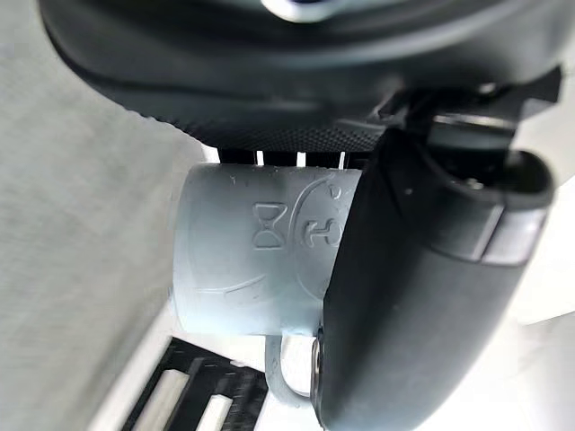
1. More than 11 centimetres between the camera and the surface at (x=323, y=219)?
No.
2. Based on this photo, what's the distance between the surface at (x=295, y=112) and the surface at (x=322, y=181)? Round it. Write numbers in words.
Four centimetres.
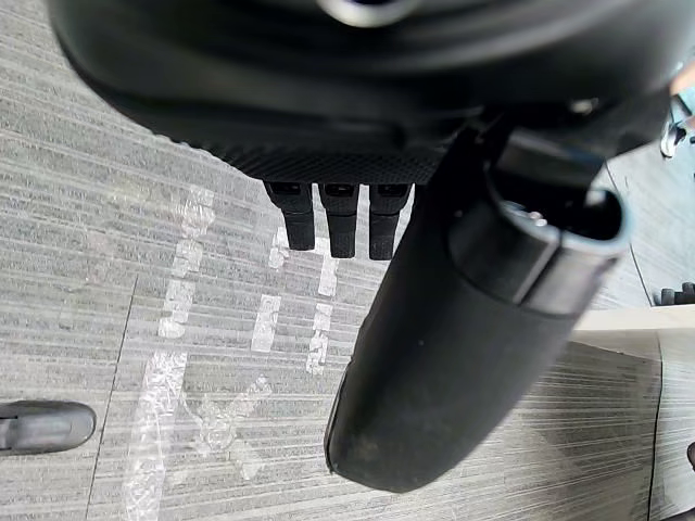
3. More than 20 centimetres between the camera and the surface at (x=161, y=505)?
Yes.
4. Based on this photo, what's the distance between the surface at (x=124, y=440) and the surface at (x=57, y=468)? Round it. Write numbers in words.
Nine centimetres.
